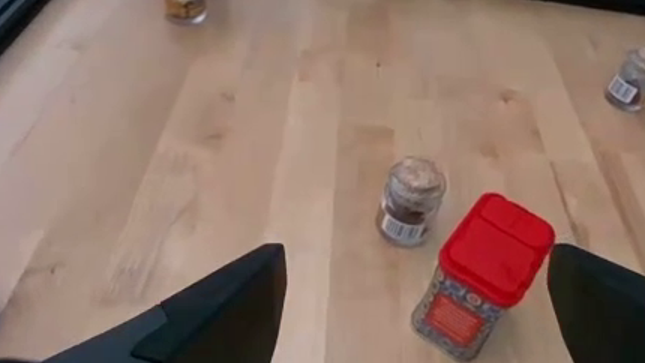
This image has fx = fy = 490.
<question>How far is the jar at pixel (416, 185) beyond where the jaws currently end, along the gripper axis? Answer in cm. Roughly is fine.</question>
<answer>~20 cm</answer>
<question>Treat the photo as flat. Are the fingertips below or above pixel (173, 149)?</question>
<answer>below</answer>
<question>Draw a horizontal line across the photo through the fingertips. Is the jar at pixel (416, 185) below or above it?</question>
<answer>above</answer>
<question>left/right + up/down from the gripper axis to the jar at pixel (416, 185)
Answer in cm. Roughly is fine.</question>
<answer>2 cm to the right, 5 cm down</answer>
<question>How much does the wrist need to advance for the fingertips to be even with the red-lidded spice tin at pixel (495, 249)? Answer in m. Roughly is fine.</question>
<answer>~0.13 m</answer>
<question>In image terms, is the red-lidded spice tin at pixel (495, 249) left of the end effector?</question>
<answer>no</answer>
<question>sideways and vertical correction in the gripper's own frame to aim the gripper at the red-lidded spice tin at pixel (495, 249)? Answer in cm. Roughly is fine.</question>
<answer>5 cm to the right, 6 cm down</answer>
